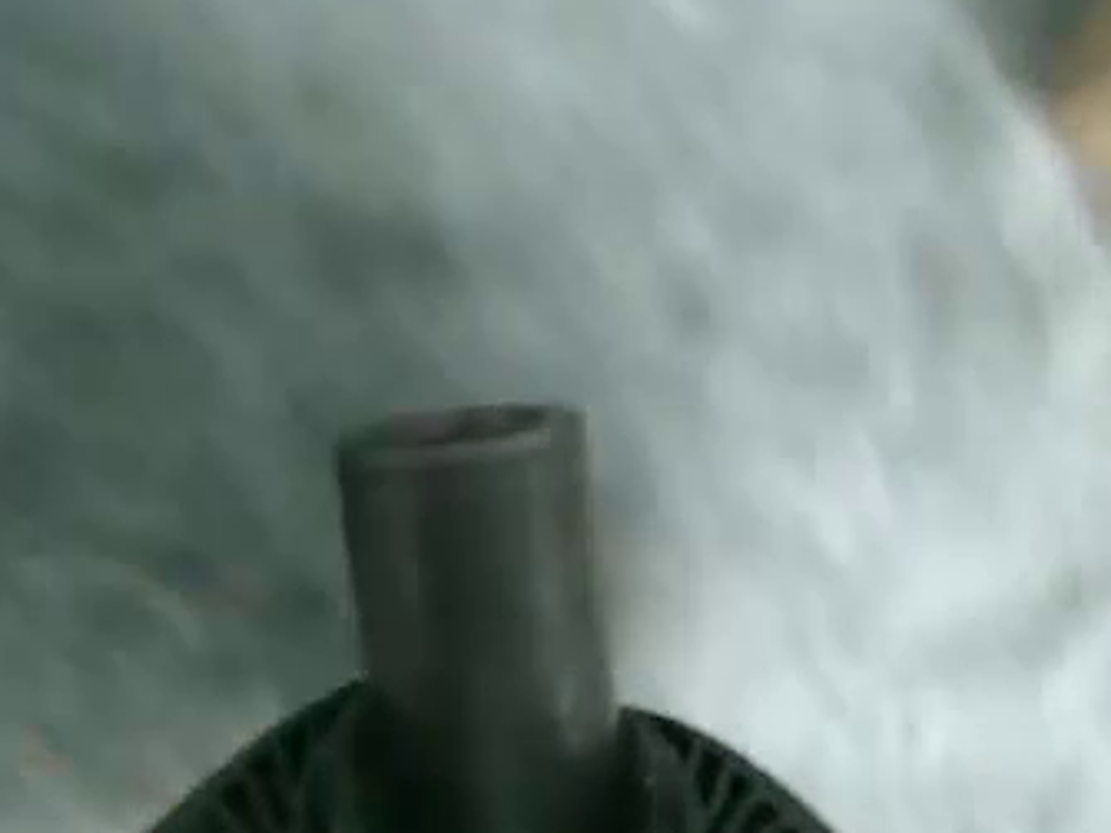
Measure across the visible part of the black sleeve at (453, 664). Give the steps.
Physical span ~ 1.8 cm
Edge pixels: (364, 675), (608, 646)
Apparent span = sqrt((608 - 364)**2 + (675 - 646)**2) = 246 px
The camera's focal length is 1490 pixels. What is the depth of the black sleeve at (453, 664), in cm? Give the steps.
Depth = focal length * physical span / apparent span = 1490 * 1.8 / 246 = 10.9 cm
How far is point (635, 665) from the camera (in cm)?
13.4
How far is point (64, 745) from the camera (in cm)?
13.1
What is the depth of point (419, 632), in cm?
10.6
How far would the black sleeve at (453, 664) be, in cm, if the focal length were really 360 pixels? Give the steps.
Depth = focal length * physical span / apparent span = 360 * 1.8 / 246 = 2.6 cm
